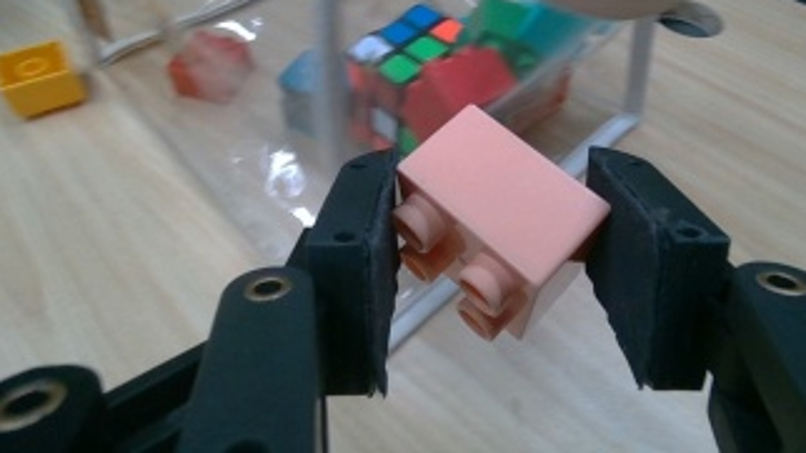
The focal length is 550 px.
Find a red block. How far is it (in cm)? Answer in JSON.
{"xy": [469, 78], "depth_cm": 20.2}
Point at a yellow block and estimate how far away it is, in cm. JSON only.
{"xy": [36, 81], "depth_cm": 26.5}
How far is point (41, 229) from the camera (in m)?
0.235
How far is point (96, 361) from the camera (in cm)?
19.8
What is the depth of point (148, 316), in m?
0.211
